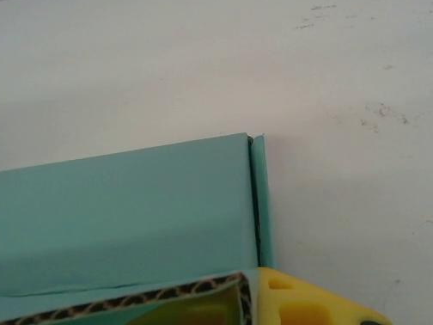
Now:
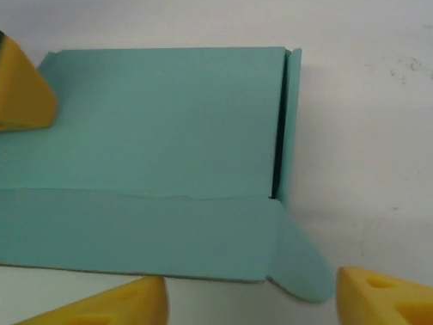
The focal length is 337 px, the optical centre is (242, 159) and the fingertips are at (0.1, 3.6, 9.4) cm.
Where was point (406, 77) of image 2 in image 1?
[378, 125]
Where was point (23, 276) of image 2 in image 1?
out of view
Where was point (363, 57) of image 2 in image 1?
[330, 110]
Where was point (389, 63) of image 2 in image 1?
[357, 111]
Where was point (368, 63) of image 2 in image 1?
[336, 115]
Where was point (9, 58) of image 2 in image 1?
out of view
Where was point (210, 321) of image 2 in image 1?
out of view
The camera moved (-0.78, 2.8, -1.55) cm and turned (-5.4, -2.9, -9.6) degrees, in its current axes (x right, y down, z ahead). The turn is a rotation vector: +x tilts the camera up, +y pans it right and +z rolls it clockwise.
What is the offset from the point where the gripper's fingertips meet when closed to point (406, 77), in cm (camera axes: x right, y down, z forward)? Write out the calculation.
In image 1: (378, 125)
Lens distortion: small
Corrected for the turn = (378, 125) rotated by (5.4, 2.9, 9.6) degrees = (406, 117)
Disparity in y = 117 - 77 = 40 px
Pixels from centre = 117 - 159 = -42 px
Depth = (focal length × move down - pixels from centre × move ahead) / disparity = (337 × 2.8 - (-42) × (-1.55)) / 40 = (943.6 - 65.1) / 40 = 878.5 / 40 = 22.0 cm
Right of the camera ≈ 10.9 cm
Down from the camera ≈ -5.4 cm
Offset = (right, down, depth) - fingertips = (10.9, -5.4, 22.0) - (0.1, 3.6, 9.4) = (10.8, -9.0, 12.6) cm
Would the fingertips close on that exact spot? no
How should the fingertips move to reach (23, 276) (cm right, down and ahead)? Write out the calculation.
In image 1: out of view, so can't triangulate
Depth by eye ≈ 16.9 cm
Right of the camera = (x - centre x) × depth / focal length = (23 - 242) × 16.9 / 337 = -11.0 cm
Down from the camera = (y - centre y) × depth / focal length = (276 - 159) × 16.9 / 337 = 5.9 cm
Offset = (right, down, depth) - fingertips = (-11.0, 5.9, 16.9) - (0.1, 3.6, 9.4) = (-11.1, 2.3, 7.5) cm
Would the fingertips close on that exact spot? no
